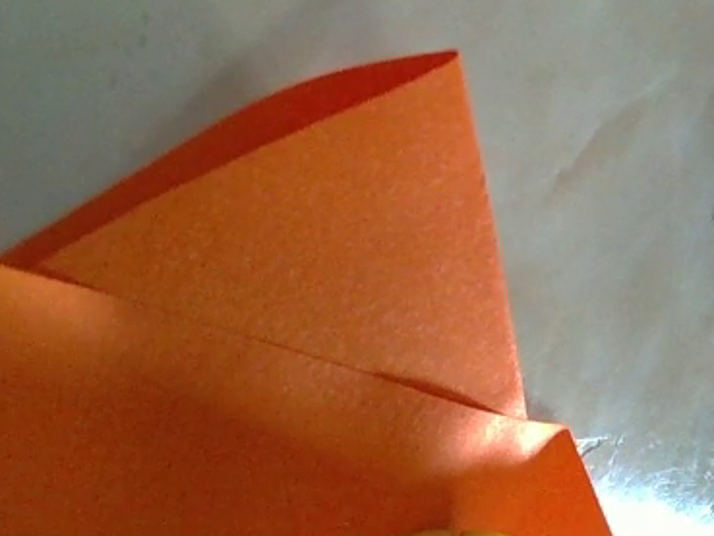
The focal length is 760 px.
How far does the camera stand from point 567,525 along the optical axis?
0.104 m

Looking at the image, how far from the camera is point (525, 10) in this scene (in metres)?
0.079

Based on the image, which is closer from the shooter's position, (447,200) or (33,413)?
(33,413)

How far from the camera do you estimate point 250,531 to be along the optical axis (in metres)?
0.070

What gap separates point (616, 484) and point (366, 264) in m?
0.080

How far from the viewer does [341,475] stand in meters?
0.075

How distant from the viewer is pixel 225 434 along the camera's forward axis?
0.066 m

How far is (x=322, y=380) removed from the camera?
7.1cm

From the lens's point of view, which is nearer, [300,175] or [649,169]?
[300,175]

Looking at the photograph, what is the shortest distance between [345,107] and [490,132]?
2.2 cm

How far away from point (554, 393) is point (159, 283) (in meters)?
0.064

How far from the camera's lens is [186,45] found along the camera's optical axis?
0.184 ft

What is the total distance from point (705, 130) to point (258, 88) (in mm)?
82

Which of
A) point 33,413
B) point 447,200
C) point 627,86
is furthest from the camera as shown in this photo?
point 627,86

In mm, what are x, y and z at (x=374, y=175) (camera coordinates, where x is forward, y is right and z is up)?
(68, 2, 8)

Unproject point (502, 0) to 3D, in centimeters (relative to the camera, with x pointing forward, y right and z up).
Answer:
(7.6, 1.5, 2.7)

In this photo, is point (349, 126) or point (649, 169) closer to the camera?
point (349, 126)

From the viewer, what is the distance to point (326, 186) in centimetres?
6.5

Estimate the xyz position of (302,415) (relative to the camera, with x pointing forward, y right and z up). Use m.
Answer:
(0.070, -0.005, -0.013)

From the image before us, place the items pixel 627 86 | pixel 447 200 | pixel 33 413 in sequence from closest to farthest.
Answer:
pixel 33 413, pixel 447 200, pixel 627 86

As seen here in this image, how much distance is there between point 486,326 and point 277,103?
37 millimetres

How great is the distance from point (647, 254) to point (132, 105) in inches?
3.26

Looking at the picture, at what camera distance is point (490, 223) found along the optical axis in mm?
81
